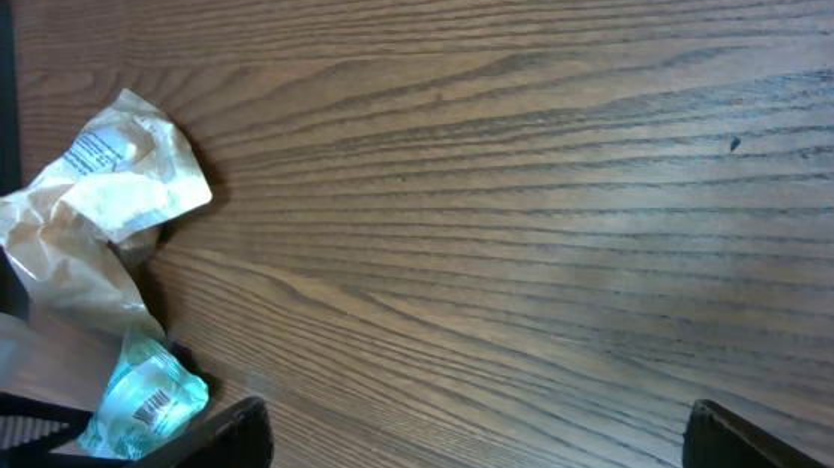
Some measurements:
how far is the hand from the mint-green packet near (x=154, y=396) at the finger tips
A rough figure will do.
12 inches.

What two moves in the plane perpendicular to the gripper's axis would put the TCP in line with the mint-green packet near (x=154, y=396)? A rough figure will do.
Left by 8 inches; down by 6 inches.

